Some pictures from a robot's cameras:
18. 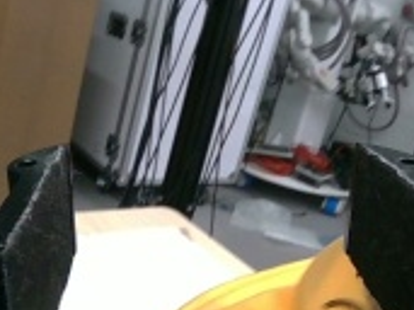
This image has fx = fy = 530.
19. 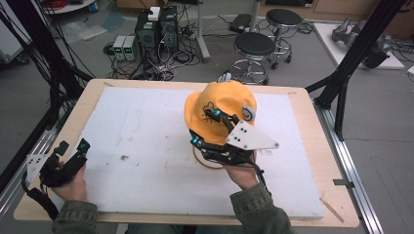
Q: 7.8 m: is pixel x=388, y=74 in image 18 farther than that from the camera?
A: No.
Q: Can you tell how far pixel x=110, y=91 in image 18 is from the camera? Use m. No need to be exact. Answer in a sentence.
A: Along the camera's viewing axis, pixel x=110, y=91 in image 18 is 2.4 m out.
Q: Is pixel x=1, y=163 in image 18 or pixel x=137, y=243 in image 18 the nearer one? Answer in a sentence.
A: Comparing pixel x=1, y=163 in image 18 with pixel x=137, y=243 in image 18, the nearer to the camera is pixel x=137, y=243 in image 18.
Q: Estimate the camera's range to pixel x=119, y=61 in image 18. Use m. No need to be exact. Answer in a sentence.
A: The z-distance from the camera to pixel x=119, y=61 in image 18 is 2.3 m.
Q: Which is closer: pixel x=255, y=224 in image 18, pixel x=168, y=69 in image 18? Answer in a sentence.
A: Of pixel x=255, y=224 in image 18 and pixel x=168, y=69 in image 18, the one in front from the camera's view is pixel x=168, y=69 in image 18.
